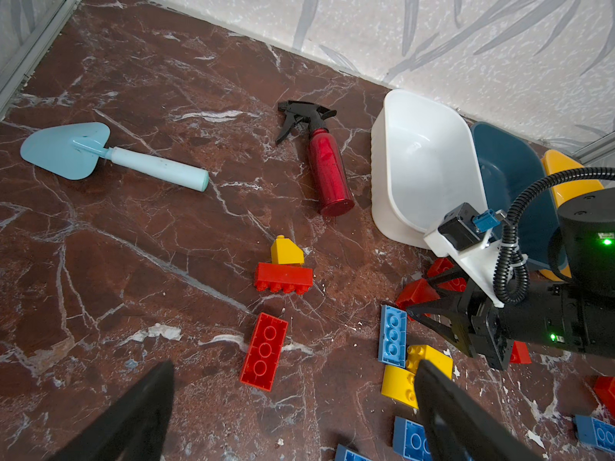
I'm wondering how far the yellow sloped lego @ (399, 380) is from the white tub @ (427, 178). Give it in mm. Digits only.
317

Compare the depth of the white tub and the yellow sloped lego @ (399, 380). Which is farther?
white tub

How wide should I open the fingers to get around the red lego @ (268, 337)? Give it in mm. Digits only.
33

